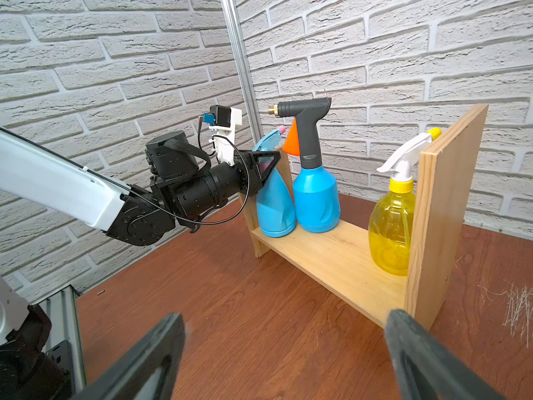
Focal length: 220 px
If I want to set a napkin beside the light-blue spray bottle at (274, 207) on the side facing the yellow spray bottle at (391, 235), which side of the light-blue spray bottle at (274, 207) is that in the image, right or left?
Right
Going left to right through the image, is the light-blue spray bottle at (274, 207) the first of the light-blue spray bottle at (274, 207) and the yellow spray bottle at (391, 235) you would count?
Yes
